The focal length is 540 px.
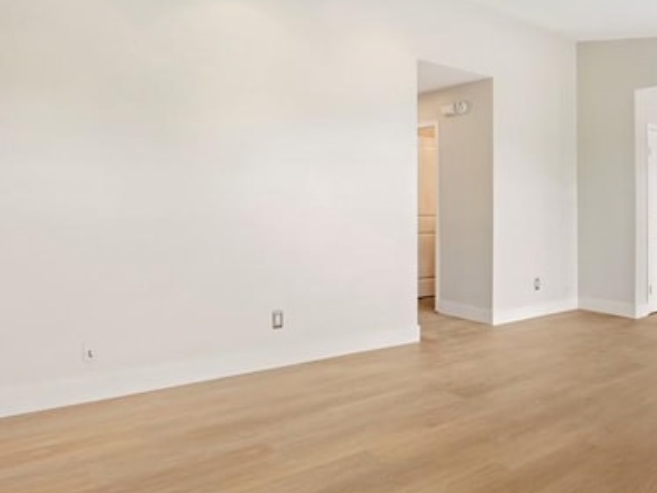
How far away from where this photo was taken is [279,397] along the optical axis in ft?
11.4

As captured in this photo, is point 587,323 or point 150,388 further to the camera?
point 587,323

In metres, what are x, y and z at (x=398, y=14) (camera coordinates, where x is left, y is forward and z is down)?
(-0.62, 4.53, -2.00)

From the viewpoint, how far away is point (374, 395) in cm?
347

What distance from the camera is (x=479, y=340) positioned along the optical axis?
479 cm

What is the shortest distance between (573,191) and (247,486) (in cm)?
516

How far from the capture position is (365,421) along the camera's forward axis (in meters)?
3.05

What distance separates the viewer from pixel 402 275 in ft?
15.5

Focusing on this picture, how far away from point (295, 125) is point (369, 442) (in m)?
2.32

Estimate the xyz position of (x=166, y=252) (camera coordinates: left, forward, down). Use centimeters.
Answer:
(103, 361, 3)

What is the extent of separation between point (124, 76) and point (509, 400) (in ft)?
10.2

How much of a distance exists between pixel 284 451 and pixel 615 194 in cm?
487

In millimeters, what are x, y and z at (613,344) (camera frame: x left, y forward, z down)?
(-2512, 4584, 857)

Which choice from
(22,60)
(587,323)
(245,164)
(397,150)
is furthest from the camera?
(587,323)

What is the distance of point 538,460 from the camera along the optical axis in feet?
8.22

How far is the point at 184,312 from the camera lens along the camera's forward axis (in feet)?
12.2

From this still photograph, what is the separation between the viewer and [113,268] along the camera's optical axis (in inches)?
136

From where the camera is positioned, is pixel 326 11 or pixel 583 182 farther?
pixel 583 182

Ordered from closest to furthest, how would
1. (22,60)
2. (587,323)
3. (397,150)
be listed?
(22,60)
(397,150)
(587,323)

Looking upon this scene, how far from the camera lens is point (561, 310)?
597 cm

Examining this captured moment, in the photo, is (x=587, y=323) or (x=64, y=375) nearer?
(x=64, y=375)

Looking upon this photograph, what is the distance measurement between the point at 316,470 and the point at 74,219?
2021 mm

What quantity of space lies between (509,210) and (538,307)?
116 cm
